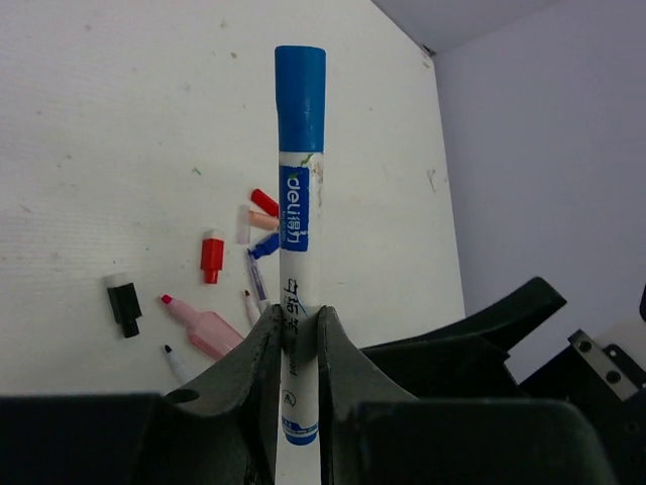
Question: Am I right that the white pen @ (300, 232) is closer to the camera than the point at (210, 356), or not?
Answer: Yes.

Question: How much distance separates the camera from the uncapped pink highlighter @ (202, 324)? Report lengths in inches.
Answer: 11 in.

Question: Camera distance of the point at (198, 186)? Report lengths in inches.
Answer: 12 in.

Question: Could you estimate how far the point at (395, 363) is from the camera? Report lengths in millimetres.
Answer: 208 mm.

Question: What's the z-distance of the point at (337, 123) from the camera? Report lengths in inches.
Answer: 19 in.

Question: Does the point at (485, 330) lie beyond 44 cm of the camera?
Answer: No.

